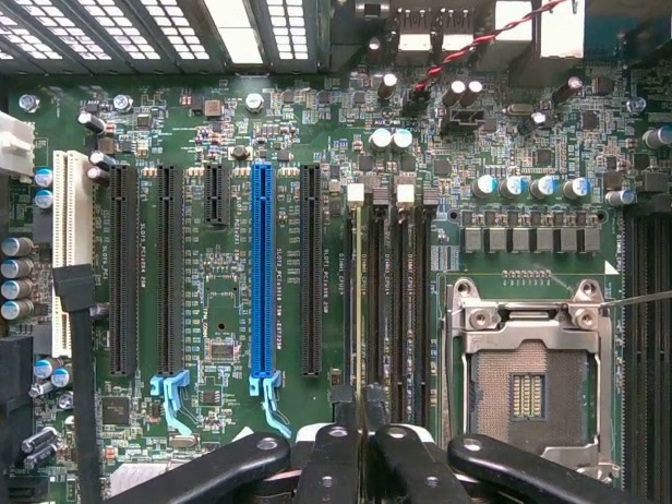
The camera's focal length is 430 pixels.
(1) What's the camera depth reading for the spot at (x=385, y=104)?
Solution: 193 mm
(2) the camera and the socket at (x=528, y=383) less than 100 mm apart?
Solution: no
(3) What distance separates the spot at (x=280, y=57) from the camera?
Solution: 177 mm
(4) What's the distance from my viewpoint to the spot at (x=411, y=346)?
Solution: 188 mm
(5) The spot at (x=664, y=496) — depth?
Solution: 189 mm
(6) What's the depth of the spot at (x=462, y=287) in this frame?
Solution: 192 mm
